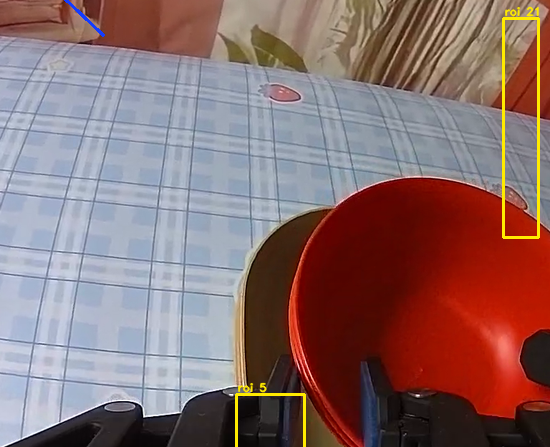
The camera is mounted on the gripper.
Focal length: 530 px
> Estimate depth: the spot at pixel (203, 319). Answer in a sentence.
From the lens, the spot at pixel (203, 319) is about 231 mm away.
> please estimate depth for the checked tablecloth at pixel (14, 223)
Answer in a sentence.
The depth of the checked tablecloth at pixel (14, 223) is 237 mm.
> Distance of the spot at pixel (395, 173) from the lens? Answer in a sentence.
The estimated depth of the spot at pixel (395, 173) from the camera is 326 mm.
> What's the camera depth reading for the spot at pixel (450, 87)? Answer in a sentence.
In this image, the depth of the spot at pixel (450, 87) is roughly 475 mm.
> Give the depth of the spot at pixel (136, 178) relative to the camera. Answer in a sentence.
The spot at pixel (136, 178) has a depth from the camera of 275 mm.
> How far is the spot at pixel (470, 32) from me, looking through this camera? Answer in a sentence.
From the lens, the spot at pixel (470, 32) is about 429 mm away.
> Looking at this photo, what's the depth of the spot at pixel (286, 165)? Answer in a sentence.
Looking through the camera, the spot at pixel (286, 165) is about 307 mm away.
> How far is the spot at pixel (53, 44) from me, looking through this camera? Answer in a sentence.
Looking through the camera, the spot at pixel (53, 44) is about 348 mm away.
